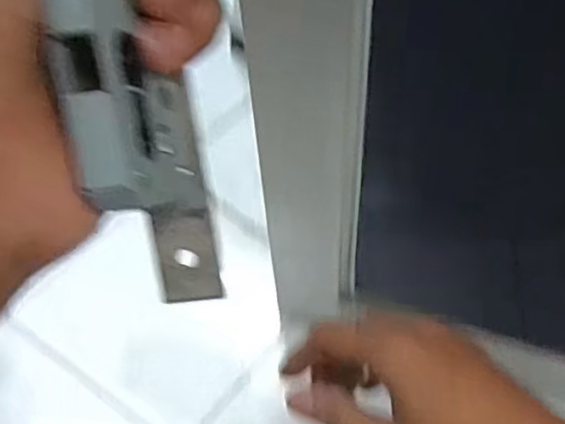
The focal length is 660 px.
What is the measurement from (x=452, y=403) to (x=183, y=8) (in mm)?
221

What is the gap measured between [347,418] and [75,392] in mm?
577

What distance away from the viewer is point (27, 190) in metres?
0.175

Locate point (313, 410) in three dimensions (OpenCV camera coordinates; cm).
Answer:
(1.8, 11.1, 35.8)

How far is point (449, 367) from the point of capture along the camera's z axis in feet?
1.049

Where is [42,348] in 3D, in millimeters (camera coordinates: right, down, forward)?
(-300, 178, 872)

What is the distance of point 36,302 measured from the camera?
91.1cm

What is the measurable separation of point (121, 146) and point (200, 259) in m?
0.055

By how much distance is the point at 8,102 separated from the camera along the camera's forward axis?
6.63 inches

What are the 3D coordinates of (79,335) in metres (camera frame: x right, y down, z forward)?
(-0.258, 0.164, 0.886)

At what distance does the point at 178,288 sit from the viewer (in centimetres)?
22.2

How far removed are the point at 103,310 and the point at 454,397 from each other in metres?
0.673

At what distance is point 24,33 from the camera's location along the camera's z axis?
171 millimetres

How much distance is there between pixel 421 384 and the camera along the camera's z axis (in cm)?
32.1

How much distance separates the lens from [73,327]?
89.3 cm

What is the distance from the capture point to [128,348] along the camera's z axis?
872mm
